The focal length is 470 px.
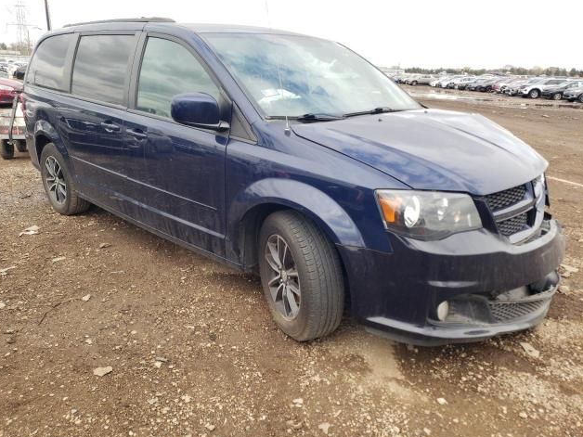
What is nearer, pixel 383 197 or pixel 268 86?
pixel 383 197

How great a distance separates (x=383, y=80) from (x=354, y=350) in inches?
87.3

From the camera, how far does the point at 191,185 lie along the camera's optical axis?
3103 mm

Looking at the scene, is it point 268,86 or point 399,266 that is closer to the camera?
point 399,266

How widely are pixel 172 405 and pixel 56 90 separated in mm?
3599

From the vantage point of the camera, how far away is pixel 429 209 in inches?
85.8

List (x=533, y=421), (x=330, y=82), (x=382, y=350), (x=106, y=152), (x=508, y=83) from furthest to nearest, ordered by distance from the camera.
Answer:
(x=508, y=83) > (x=106, y=152) > (x=330, y=82) > (x=382, y=350) > (x=533, y=421)

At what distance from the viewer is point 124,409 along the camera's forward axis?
225 cm

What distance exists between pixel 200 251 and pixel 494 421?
209 cm

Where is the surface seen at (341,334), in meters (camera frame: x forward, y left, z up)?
(2.87, -0.31, -0.72)

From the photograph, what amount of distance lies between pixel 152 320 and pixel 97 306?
0.47 m

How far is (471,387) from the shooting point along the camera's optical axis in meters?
2.40

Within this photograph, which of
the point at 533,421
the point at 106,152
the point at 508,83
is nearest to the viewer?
the point at 533,421

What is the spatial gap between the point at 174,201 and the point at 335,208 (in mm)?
1417

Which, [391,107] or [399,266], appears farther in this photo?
[391,107]

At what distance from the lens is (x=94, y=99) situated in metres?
3.97

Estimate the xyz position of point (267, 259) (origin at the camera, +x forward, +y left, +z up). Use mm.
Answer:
(2882, 147, -253)

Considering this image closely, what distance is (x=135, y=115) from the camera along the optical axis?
349 centimetres

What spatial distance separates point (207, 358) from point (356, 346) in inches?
34.1

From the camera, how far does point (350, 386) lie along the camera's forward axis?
7.93ft

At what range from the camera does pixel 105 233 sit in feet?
15.0

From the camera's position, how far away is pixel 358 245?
2287mm

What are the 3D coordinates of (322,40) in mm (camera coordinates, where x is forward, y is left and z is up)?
(3841, -256, 1469)
